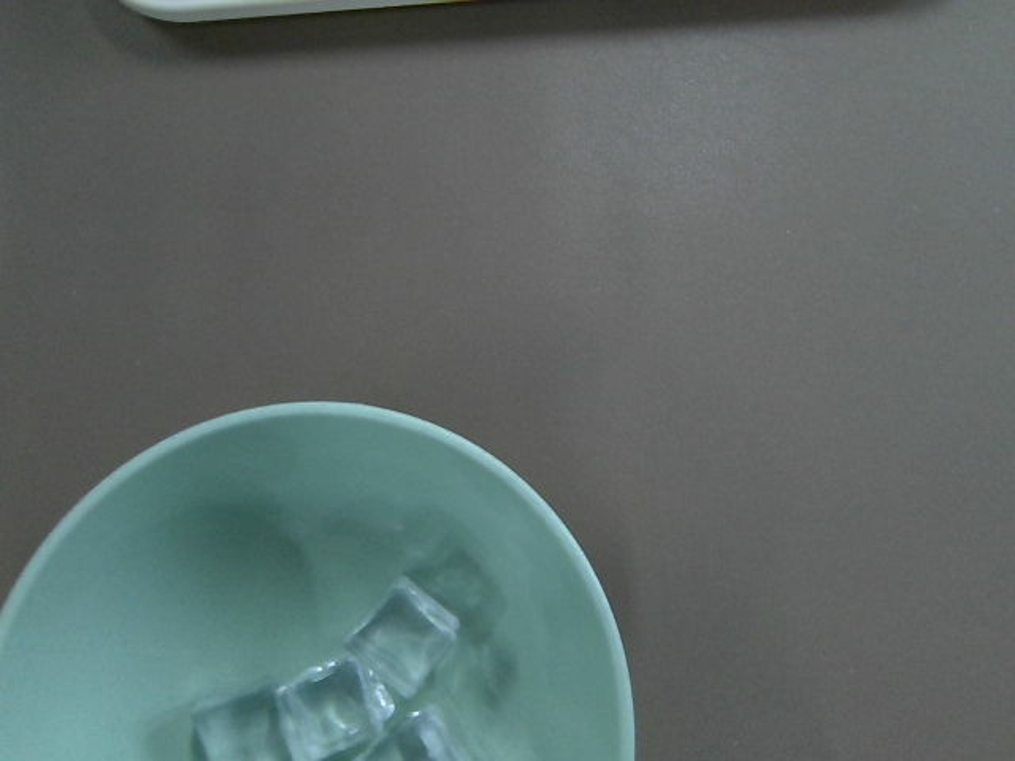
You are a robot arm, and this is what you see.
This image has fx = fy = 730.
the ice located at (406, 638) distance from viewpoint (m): 0.201
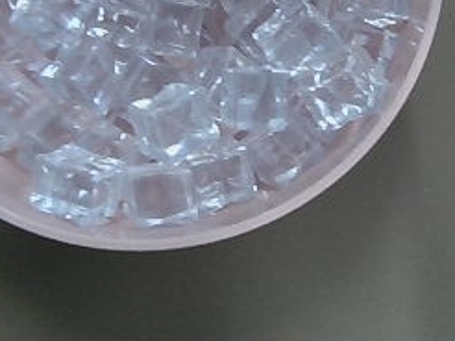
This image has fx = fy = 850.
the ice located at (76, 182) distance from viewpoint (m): 0.298
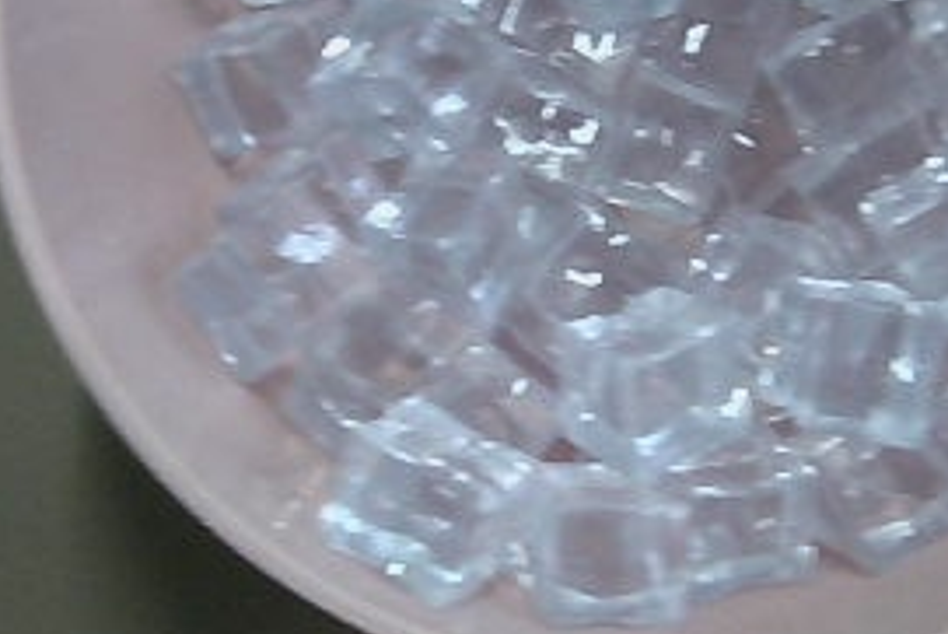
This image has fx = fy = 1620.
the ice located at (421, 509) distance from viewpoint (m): 0.244
